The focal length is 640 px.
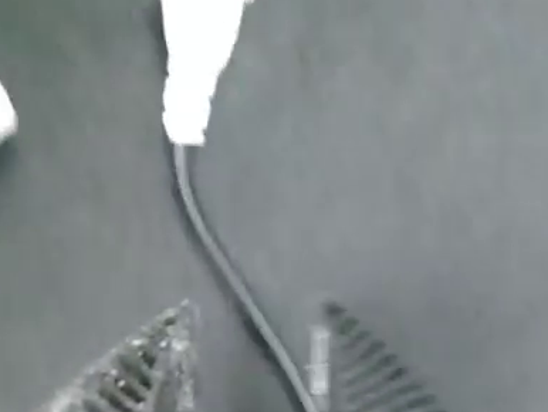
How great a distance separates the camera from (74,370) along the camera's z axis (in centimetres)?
15.3

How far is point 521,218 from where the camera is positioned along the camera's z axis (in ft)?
0.641

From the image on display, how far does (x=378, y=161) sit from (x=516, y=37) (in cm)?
5.9

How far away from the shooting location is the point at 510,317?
0.193 m

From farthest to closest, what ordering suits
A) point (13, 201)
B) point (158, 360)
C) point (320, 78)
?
point (320, 78)
point (13, 201)
point (158, 360)

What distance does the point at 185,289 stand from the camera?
0.162m

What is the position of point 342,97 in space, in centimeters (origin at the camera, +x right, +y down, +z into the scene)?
(1.9, -2.9, 17.8)

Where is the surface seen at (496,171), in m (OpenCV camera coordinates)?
(0.066, -0.010, 0.193)

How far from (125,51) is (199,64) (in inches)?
0.79

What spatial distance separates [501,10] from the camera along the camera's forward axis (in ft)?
0.640

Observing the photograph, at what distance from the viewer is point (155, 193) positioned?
0.526 feet

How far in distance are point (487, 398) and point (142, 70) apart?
0.135 m

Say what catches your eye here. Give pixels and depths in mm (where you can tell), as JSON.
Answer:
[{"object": "white plug", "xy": [195, 27], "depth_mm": 149}, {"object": "black cable", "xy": [219, 256]}]

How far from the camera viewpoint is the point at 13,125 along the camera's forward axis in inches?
5.91

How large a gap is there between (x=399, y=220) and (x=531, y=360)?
6.2cm

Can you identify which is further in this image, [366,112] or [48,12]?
[366,112]

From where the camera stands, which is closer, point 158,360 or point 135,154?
point 158,360

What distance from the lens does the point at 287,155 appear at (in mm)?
172
